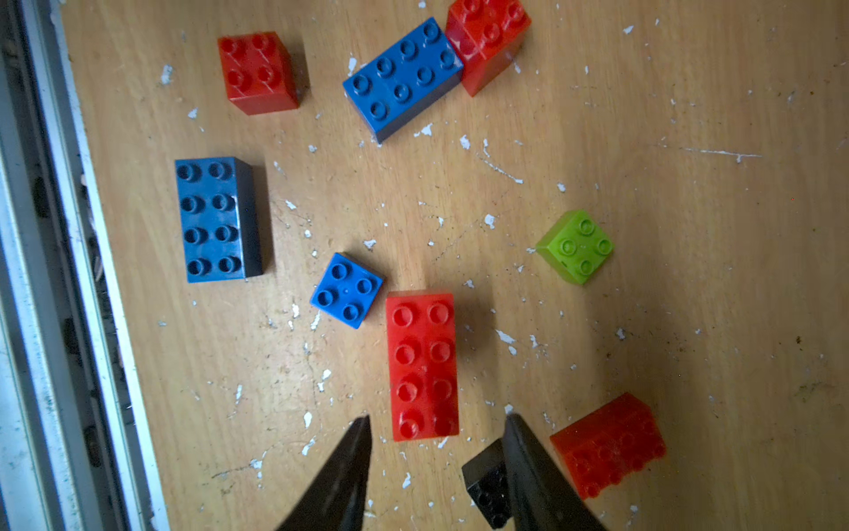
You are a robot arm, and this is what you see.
[INFO] fingertip centering move for the lime green square seen at column 576, row 246 (centimetres): 8.5 to the right, then 1.8 up
[INFO] wrist frame vert delta from the gripper's centerline to the end red square seen at column 486, row 42 (centimetres): 11.4 up
[INFO] closer to fingertips, the small black brick seen at column 486, row 486 vs the long red brick seen at column 422, row 364: long red brick
[INFO] end effector tip to the small blue square seen at column 347, row 290 distance (centimetres): 9.5
[INFO] the end red square seen at column 486, row 42 horizontal offset from tool tip (centimetres): 2.7 to the right
[INFO] the lone red square seen at column 257, row 72 lateral offset from jaws (centimetres): 9.4 to the left
